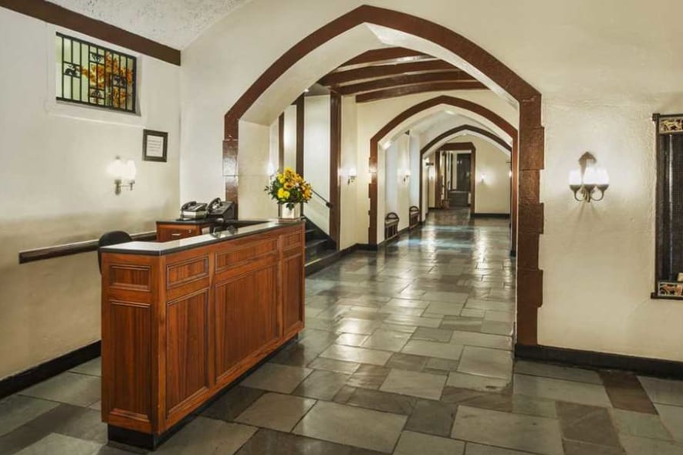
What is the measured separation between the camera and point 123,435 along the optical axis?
8.82 ft

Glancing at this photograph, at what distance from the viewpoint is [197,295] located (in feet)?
9.39

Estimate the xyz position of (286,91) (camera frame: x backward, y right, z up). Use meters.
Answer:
(-5.22, -0.60, 1.48)

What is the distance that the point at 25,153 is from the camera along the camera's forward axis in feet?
11.4

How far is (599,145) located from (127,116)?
4017 mm

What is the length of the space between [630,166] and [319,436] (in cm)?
301

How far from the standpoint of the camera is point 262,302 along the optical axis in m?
3.68

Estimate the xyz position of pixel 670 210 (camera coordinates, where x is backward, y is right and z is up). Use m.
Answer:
(-3.64, 2.46, 0.13)

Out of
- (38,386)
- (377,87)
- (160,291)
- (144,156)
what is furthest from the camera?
(377,87)

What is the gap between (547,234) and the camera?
392 centimetres

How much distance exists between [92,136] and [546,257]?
390 cm

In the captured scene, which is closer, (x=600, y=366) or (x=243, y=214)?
(x=600, y=366)

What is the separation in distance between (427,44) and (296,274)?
2.39 m

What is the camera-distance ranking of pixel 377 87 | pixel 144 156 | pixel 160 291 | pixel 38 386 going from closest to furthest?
pixel 160 291 → pixel 38 386 → pixel 144 156 → pixel 377 87

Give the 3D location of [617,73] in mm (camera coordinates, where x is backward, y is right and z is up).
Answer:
(-3672, 2098, 1171)

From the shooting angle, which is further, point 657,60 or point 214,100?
point 214,100

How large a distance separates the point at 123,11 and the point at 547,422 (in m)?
4.52

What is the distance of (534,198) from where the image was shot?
392 cm

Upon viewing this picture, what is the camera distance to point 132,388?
264 cm

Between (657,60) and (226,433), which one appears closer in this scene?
(226,433)

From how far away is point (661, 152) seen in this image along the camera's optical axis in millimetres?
3601

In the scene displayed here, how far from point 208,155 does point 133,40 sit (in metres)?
1.29

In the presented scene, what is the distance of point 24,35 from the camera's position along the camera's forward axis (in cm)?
346
